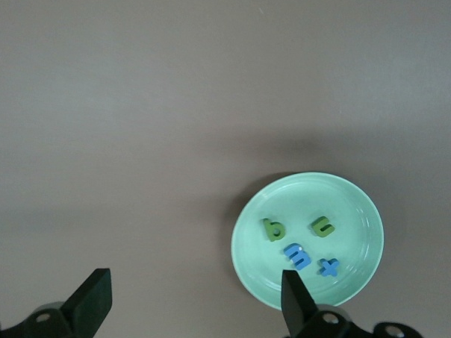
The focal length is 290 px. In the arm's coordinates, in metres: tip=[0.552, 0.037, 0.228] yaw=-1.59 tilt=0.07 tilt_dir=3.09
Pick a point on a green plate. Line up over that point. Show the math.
Green plate: at (297, 199)
Going straight down, the gripper lands at: (207, 195)
Error right in the picture ≈ 0.122 m
Error up in the picture ≈ -0.008 m
Picture right, in the arm's axes = (cos(yaw), sin(yaw)) = (cos(-1.59), sin(-1.59)) = (-0.019, -1.000)
Picture up, in the arm's axes = (-sin(yaw), cos(yaw)) = (1.000, -0.019)
Move = error right × picture right + error up × picture up = 0.122 × (-0.019, -1.000) + (-0.008) × (1.000, -0.019) = (-0.010, -0.122) m
Goal = tip + move = (0.552, 0.037) + (-0.010, -0.122) = (0.542, -0.085) m
Distance to move = √((-0.010)² + (-0.122)²) = 0.122 m
Lined up before the move (within 0.02 m)? 0.122 ≥ 0.02, so no
